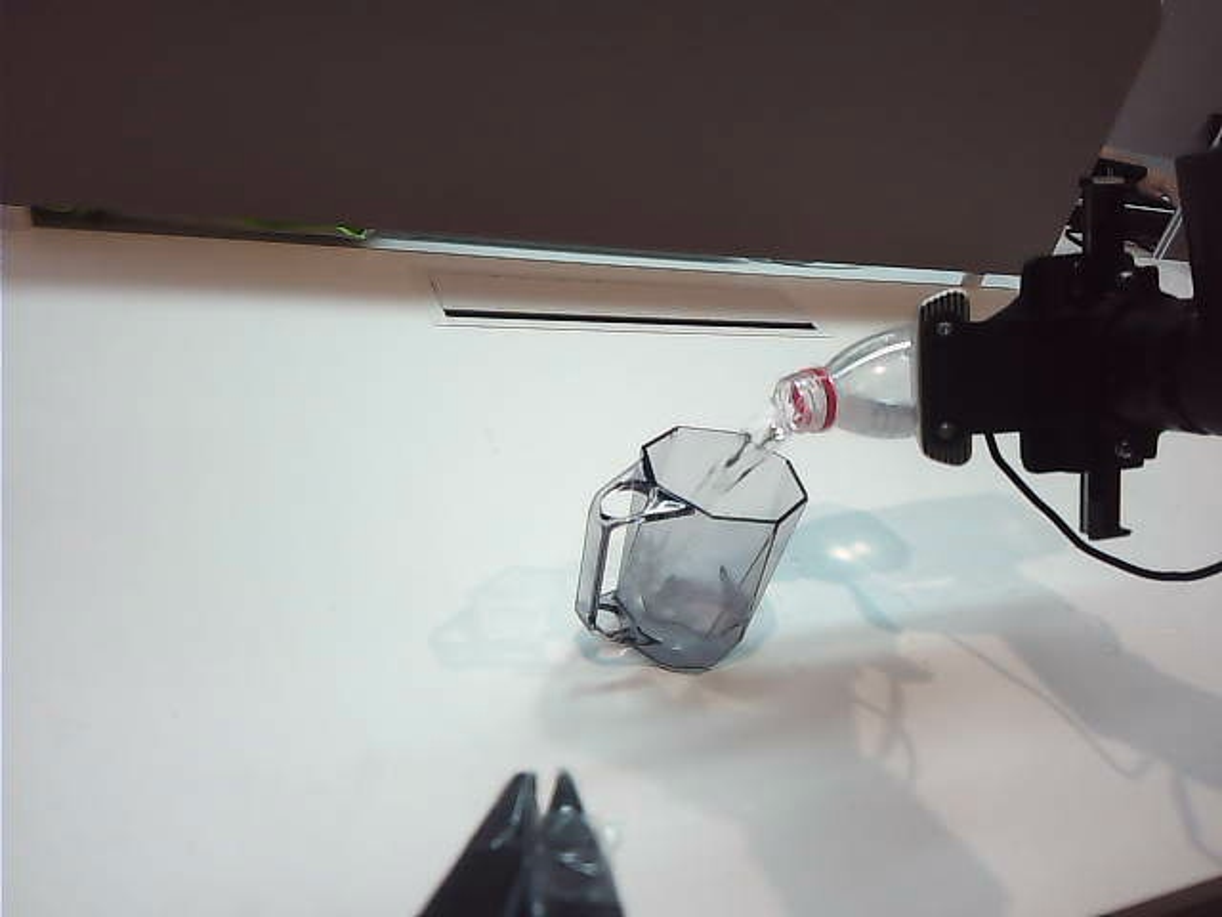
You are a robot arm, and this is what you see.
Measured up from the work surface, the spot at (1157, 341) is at twenty-one centimetres.
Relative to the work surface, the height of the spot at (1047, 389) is seventeen centimetres.
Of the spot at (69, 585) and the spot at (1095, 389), the spot at (69, 585) is lower.
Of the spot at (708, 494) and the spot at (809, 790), the spot at (809, 790) is lower.
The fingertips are twenty-three centimetres off the work surface.
